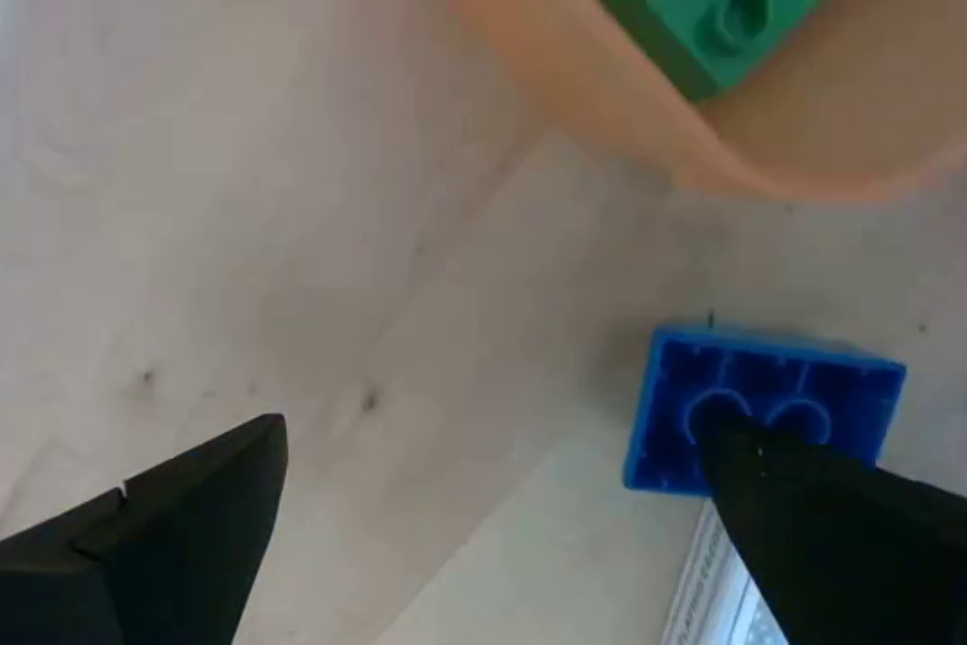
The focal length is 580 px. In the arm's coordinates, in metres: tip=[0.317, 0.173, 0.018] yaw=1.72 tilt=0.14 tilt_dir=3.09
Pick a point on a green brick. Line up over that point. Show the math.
Green brick: pixel (708, 38)
Going straight down, the gripper lands at: (478, 392)
Offset right in the picture: about 0.036 m
Offset up in the picture: about 0.068 m
Picture right, in the arm's axes = (cos(yaw), sin(yaw)) = (cos(1.72), sin(1.72)) = (-0.149, 0.989)
Picture up, in the arm's axes = (-sin(yaw), cos(yaw)) = (-0.989, -0.149)
Move = offset right * picture right + offset up * picture up = 0.036 * (-0.149, 0.989) + 0.068 * (-0.989, -0.149) = (-0.073, 0.025) m
Goal = tip + move = (0.317, 0.173) + (-0.073, 0.025) = (0.244, 0.198) m
Length of the move = sqrt((-0.073)^2 + 0.025^2) = 0.077 m
Lined up already (within 0.02 m)? 0.077 >= 0.02, so no
